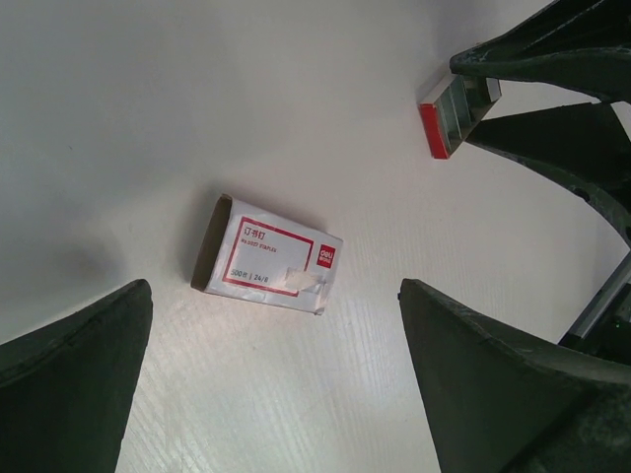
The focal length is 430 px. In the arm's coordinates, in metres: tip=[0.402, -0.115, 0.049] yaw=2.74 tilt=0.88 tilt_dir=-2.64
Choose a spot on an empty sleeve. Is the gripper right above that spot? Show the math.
Empty sleeve: pixel (266, 258)
Where the gripper would land: (234, 270)
Error right in the picture ~ 0.016 m
Error up in the picture ~ 0.003 m
Picture right, in the arm's axes = (cos(yaw), sin(yaw)) = (cos(2.74), sin(2.74)) = (-0.920, 0.391)
Picture up, in the arm's axes = (-sin(yaw), cos(yaw)) = (-0.391, -0.920)
Move = error right * picture right + error up * picture up = 0.016 * (-0.920, 0.391) + 0.003 * (-0.391, -0.920) = (-0.016, 0.003) m
New position = tip + move = (0.402, -0.115) + (-0.016, 0.003) = (0.386, -0.112) m
Distance to move = sqrt((-0.016)**2 + 0.003**2) = 0.016 m
Lined up (within 0.02 m)? 0.016 < 0.02, so yes
